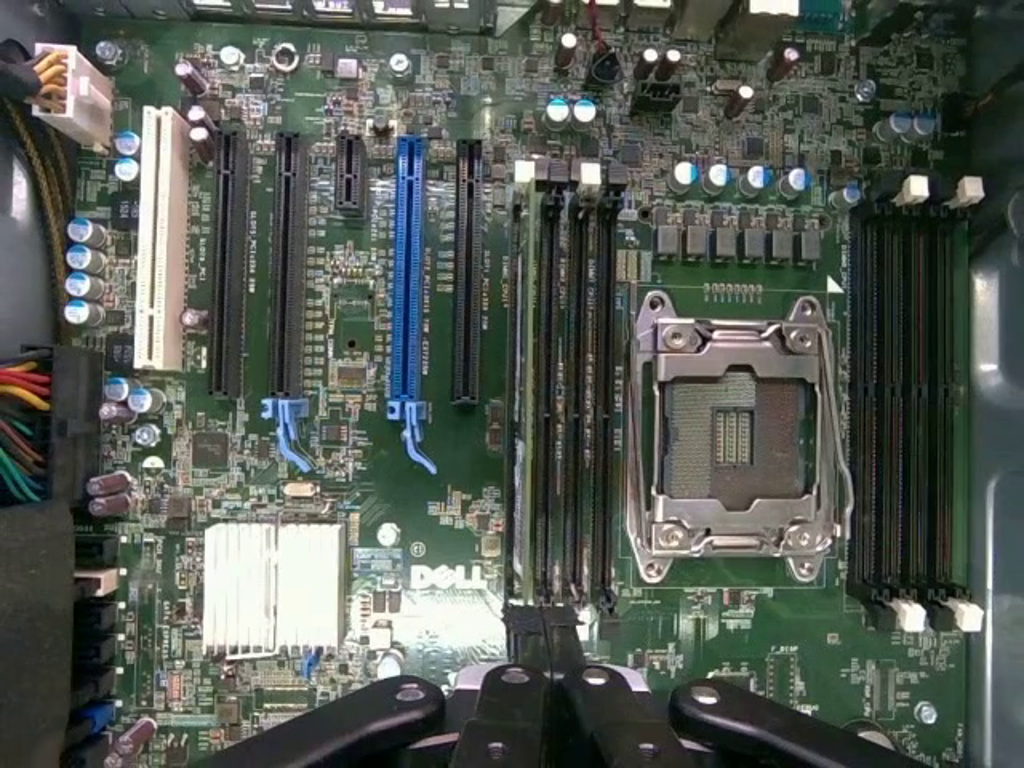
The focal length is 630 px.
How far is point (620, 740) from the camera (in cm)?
8.2
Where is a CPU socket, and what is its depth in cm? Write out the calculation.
Pixel: (738, 471)
Edge pixels: (739, 322), (739, 556)
Apparent size = 556 − 322 = 234 px
Real size ≈ 8.3 cm
Distance = focal length × real size / apparent size = 630 × 8.3 / 234 = 22.3 cm
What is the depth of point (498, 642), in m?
0.220
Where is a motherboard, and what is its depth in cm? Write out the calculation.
Pixel: (570, 308)
Edge pixels: (108, 384), (964, 384)
Apparent size = 964 − 108 = 856 px
Real size ≈ 30.3 cm
Distance = focal length × real size / apparent size = 630 × 30.3 / 856 = 22.3 cm
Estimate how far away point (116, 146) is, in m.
0.216
